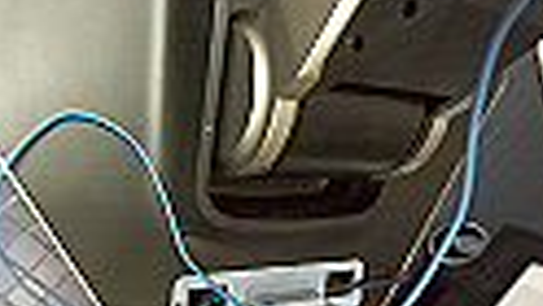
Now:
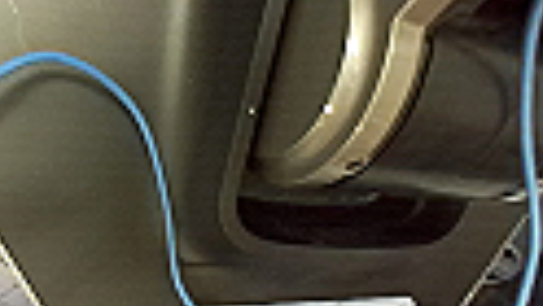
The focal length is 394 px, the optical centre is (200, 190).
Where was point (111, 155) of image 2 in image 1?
[120, 169]
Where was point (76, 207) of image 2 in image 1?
[100, 207]
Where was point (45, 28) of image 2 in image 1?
[71, 92]
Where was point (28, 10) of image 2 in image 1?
[60, 83]
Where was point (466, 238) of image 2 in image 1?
[395, 209]
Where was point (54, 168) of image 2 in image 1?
[83, 181]
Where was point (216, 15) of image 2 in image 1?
[180, 71]
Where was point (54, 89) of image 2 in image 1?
[80, 130]
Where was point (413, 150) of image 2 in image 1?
[310, 144]
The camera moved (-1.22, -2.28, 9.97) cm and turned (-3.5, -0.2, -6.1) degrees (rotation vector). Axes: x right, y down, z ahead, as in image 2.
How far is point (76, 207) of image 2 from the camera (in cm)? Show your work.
In image 1: (100, 207)
Lens distortion: small
Corrected for the turn = (100, 207) rotated by (3.5, 0.2, 6.1) degrees = (101, 172)
Shift in y = 172 - 207 = -35 px
Pixels from centre = 172 - 190 = -18 px
Depth = (focal length * move down - pixels from centre * move ahead) / shift = (394 * (-2.28) - (-18) * 9.97) / (-35) = (-898.32 - (-179.46)) / (-35) = -718.86 / (-35) = 20.5 cm
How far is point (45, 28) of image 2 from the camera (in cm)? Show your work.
In image 1: (71, 92)
Lens distortion: small
Corrected for the turn = (71, 92) rotated by (3.5, 0.2, 6.1) degrees = (83, 53)
Shift in x = 83 - 45 = 38 px
Pixels from centre = 83 - 200 = -117 px
Depth = (focal length * move right - pixels from centre * move ahead) / shift = (394 * (-1.22) - (-117) * 9.97) / 38 = (-480.68 - (-1166.49)) / 38 = 685.81 / 38 = 18.0 cm
